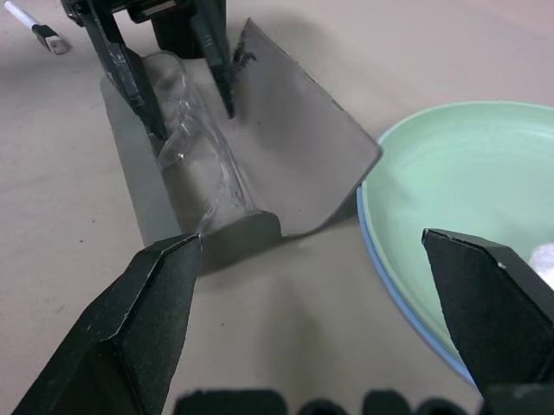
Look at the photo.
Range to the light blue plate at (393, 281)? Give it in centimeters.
12.4 centimeters
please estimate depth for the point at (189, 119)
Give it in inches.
7.8 inches
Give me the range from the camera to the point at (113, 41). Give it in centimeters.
16.9 centimeters
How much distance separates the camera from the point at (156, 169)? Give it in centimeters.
16.0 centimeters
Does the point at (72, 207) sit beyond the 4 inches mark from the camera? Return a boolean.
True
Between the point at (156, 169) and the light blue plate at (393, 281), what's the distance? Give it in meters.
0.114 meters
